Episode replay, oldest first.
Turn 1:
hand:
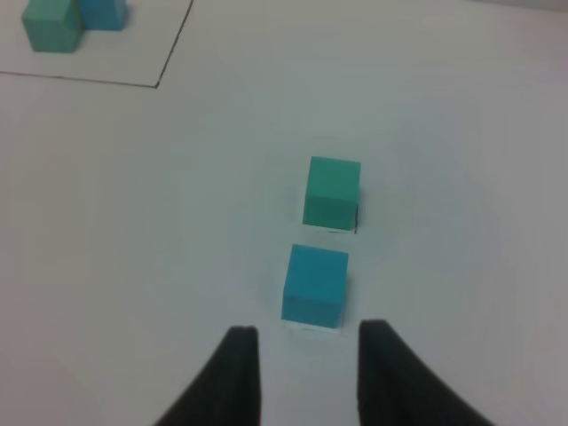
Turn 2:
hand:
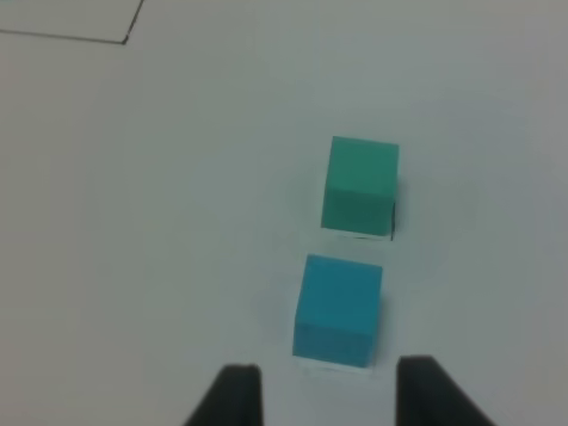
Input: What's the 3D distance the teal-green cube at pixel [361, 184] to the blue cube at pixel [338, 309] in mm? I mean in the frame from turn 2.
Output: 84mm
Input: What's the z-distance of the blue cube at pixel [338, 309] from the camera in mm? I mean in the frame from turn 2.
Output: 364mm
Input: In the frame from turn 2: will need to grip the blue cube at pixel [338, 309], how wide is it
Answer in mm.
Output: 41mm
